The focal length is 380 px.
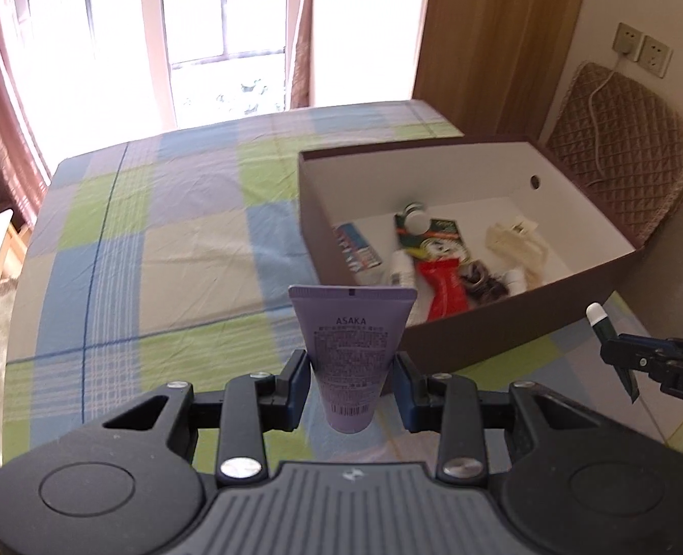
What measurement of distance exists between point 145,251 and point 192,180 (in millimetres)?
156

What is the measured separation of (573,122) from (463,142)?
0.63m

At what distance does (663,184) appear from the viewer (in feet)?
1.99

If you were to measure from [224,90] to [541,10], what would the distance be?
2337mm

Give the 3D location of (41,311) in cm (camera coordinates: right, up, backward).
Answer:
(-38.3, -4.6, -37.3)

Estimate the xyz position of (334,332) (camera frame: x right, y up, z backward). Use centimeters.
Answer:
(-0.2, -1.8, -12.6)

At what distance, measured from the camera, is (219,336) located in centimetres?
38.3

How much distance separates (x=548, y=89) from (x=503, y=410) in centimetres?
113.5

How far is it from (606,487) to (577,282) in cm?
31.9

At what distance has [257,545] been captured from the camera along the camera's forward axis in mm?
44

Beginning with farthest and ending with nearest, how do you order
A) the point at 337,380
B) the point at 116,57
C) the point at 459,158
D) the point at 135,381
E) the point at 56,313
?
the point at 116,57 → the point at 459,158 → the point at 56,313 → the point at 135,381 → the point at 337,380

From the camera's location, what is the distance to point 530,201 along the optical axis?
51.8cm

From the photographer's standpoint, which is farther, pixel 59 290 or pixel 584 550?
pixel 59 290

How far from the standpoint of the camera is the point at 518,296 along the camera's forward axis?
0.920ft

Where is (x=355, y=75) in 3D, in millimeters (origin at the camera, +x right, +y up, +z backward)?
(39, 609, -1035)

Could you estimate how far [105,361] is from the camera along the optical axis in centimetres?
34.7

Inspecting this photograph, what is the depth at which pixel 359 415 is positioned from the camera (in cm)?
15.1

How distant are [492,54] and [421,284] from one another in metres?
0.70

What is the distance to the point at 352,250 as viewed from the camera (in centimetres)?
42.6

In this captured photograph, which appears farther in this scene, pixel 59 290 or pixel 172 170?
pixel 172 170

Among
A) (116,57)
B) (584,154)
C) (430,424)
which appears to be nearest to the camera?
(430,424)

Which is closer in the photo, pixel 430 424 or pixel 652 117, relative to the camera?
pixel 430 424

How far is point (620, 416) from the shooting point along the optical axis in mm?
326
